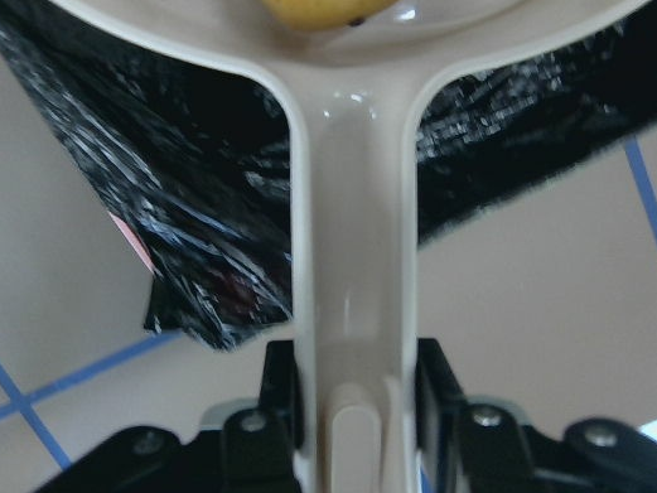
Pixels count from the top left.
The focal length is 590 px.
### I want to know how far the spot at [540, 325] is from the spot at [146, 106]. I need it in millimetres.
approx. 318 mm

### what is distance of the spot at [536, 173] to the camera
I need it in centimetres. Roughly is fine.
approx. 34 cm

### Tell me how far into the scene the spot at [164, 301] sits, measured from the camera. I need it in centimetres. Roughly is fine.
approx. 31 cm

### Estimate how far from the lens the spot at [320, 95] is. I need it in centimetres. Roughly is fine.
approx. 15 cm

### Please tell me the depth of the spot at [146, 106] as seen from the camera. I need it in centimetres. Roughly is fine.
approx. 29 cm

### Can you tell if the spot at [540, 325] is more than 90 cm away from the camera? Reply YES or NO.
NO

